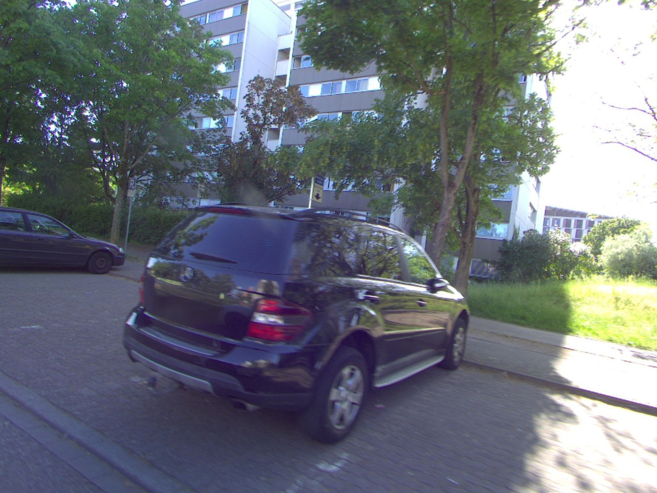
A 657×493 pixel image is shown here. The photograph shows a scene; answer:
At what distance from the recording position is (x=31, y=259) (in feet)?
31.1

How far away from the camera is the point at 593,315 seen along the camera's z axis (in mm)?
11738

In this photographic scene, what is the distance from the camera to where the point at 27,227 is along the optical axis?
9.34 metres

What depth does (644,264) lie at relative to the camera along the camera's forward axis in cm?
4332

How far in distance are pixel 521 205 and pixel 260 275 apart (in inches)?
1326

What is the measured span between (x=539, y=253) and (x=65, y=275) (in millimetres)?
28581

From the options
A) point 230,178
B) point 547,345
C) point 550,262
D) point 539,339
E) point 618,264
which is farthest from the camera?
point 618,264

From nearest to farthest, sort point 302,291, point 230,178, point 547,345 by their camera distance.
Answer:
1. point 302,291
2. point 547,345
3. point 230,178

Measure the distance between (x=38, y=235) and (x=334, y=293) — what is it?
9.36m

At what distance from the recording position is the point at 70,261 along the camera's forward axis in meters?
10.2

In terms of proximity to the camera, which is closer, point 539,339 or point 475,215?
point 539,339

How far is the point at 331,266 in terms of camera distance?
3075 millimetres

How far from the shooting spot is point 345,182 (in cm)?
1177

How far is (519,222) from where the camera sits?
32.0 metres

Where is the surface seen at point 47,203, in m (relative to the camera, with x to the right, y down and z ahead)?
(-17.68, -2.62, 26.65)

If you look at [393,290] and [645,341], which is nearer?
[393,290]

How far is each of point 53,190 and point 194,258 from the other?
3180 centimetres

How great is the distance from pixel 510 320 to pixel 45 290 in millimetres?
10751

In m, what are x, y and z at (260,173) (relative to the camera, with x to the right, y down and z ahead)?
(-3.28, -3.40, 20.17)

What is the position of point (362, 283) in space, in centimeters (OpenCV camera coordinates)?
(29, 30, 333)

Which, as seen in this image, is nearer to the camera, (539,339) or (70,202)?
(539,339)

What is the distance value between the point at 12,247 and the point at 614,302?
17.0 meters

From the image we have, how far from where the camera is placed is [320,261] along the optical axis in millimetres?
2920
